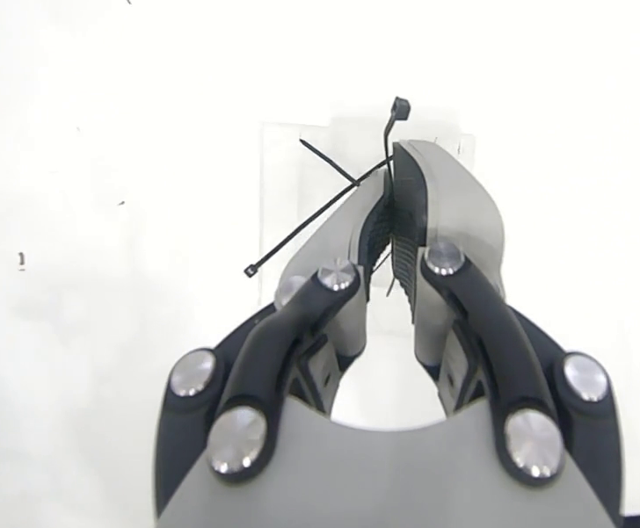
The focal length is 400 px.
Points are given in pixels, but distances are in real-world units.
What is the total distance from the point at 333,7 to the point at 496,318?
0.572 feet

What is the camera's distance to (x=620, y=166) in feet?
0.55

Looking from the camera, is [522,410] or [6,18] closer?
[522,410]

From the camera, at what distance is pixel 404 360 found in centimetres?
24.2

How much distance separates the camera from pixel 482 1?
0.510 ft

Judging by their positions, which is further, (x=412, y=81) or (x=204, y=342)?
(x=204, y=342)

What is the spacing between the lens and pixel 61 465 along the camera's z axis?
336 millimetres

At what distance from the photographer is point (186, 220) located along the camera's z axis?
24.6 centimetres

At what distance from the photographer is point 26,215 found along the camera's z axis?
273mm

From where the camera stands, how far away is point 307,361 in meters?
0.09

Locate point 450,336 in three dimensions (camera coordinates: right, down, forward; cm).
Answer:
(2.9, 1.5, 8.8)

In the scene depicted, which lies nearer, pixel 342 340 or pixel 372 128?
pixel 342 340

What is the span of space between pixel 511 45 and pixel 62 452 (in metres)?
0.38

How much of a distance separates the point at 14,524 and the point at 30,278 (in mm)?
183

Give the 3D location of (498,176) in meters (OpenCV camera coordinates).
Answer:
(0.092, -0.044, 0.187)

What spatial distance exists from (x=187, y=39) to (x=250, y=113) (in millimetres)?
52

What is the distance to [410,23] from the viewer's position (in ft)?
0.56
